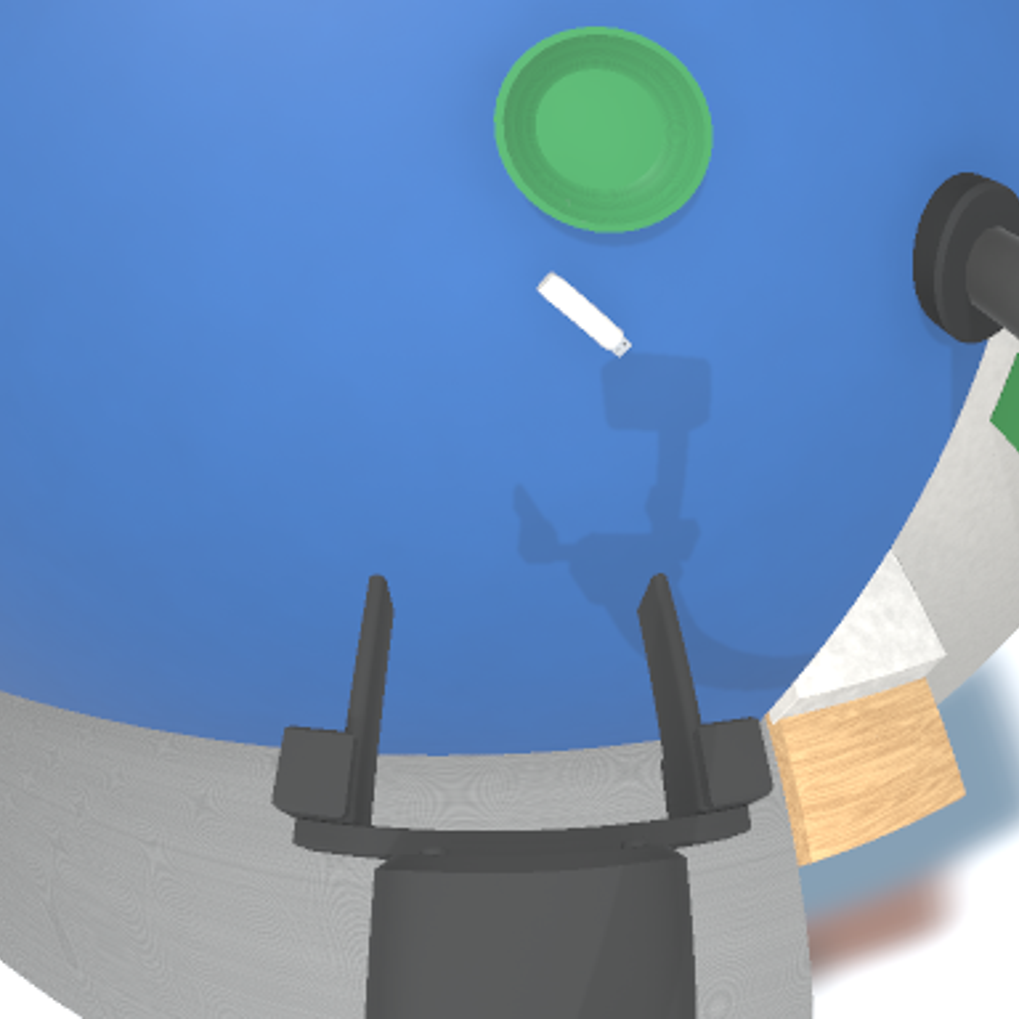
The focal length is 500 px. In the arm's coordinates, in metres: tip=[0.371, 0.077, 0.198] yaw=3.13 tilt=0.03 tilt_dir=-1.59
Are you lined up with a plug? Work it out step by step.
Plug: pixel (585, 314)
Where the gripper would land: (502, 366)
Offset right in the picture ~ 0.032 m
Offset up in the picture ~ 0.029 m
Picture right, in the arm's axes = (cos(yaw), sin(yaw)) = (cos(3.13), sin(3.13)) = (-1.000, 0.012)
Picture up, in the arm's axes = (-sin(yaw), cos(yaw)) = (-0.012, -1.000)
Move = offset right * picture right + offset up * picture up = 0.032 * (-1.000, 0.012) + 0.029 * (-0.012, -1.000) = (-0.032, -0.029) m
Goal = tip + move = (0.371, 0.077) + (-0.032, -0.029) = (0.339, 0.048) m
Length of the move = sqrt((-0.032)**2 + (-0.029)**2) = 0.043 m
Lined up (within 0.02 m)? 0.043 >= 0.02, so no
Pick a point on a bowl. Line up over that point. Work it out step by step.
Bowl: pixel (603, 128)
Where the gripper would land: (502, 366)
Offset right in the picture ~ 0.035 m
Offset up in the picture ~ 0.104 m
Picture right, in the arm's axes = (cos(yaw), sin(yaw)) = (cos(3.13), sin(3.13)) = (-1.000, 0.012)
Picture up, in the arm's axes = (-sin(yaw), cos(yaw)) = (-0.012, -1.000)
Move = offset right * picture right + offset up * picture up = 0.035 * (-1.000, 0.012) + 0.104 * (-0.012, -1.000) = (-0.036, -0.104) m
Goal = tip + move = (0.371, 0.077) + (-0.036, -0.104) = (0.335, -0.027) m
Length of the move = sqrt((-0.036)**2 + (-0.104)**2) = 0.110 m
Lined up before the move (within 0.02 m)? 0.110 >= 0.02, so no
